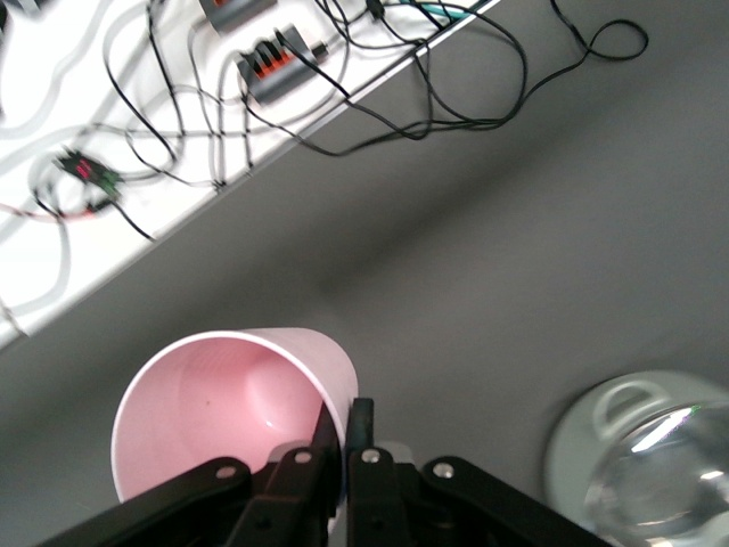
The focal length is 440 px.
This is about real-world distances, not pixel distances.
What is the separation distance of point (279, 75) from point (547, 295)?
444mm

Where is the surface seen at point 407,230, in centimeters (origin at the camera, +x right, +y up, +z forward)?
(5.0, 5.7, 56.7)

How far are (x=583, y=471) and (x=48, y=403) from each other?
68.8cm

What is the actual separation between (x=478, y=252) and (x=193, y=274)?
1.241 feet

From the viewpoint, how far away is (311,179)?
0.58m

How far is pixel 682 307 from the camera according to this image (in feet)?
1.77

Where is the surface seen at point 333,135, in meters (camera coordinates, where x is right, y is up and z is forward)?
(-0.045, 0.183, 0.574)

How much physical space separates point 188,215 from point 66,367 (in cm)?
27.4

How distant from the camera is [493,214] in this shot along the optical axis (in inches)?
21.97

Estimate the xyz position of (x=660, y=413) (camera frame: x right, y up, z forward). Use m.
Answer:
(0.283, -0.133, 0.422)

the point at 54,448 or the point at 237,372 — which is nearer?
the point at 237,372

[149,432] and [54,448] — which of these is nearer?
[149,432]

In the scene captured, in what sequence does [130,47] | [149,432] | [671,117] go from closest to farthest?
[149,432] → [671,117] → [130,47]

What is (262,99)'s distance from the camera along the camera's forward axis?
0.58 meters

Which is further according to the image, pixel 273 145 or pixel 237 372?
pixel 273 145

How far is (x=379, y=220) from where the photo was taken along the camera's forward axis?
57.0cm

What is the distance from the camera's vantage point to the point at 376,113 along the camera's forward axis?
0.57m

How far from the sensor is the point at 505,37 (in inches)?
21.83

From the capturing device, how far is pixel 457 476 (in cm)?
10.6

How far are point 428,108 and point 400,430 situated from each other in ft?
1.37

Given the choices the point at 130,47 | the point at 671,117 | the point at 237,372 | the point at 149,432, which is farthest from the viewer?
the point at 130,47

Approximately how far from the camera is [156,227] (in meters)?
0.60

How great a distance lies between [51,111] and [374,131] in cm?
45.3
